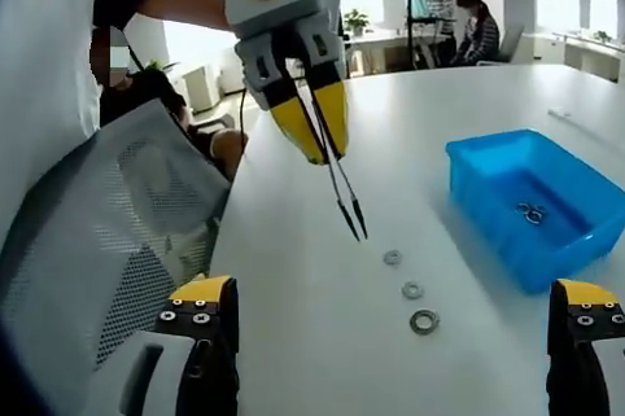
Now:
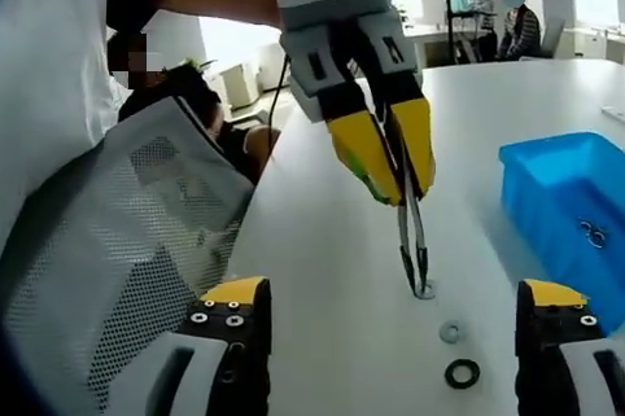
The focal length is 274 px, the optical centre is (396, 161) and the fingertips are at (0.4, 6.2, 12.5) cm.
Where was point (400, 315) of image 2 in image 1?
[363, 281]
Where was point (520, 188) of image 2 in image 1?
[464, 177]
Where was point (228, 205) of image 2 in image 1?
[208, 202]
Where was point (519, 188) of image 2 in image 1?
[463, 177]
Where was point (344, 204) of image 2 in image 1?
[313, 199]
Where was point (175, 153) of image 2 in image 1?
[159, 153]
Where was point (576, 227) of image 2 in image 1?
[514, 207]
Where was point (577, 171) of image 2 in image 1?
[517, 163]
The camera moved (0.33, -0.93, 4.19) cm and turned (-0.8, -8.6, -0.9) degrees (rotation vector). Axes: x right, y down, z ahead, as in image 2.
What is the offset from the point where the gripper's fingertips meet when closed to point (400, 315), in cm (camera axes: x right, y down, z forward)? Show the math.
In image 1: (363, 281)
Lens distortion: too large to triangulate
Depth by eye ~ 15.6 cm
Right of the camera ~ 0.2 cm
Down from the camera ~ 9.9 cm
Offset = (right, down, depth) - fingertips = (0.2, 9.9, 15.6) - (0.4, 6.2, 12.5) = (-0.2, 3.7, 3.1) cm
Between the fingers? no
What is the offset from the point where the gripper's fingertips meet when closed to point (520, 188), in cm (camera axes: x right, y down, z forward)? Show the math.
In image 1: (464, 177)
Lens distortion: too large to triangulate
Depth by eye ~ 19.4 cm
Right of the camera ~ 9.5 cm
Down from the camera ~ 2.0 cm
Offset = (right, down, depth) - fingertips = (9.5, 2.0, 19.4) - (0.4, 6.2, 12.5) = (9.1, -4.2, 6.9) cm
Between the fingers? no
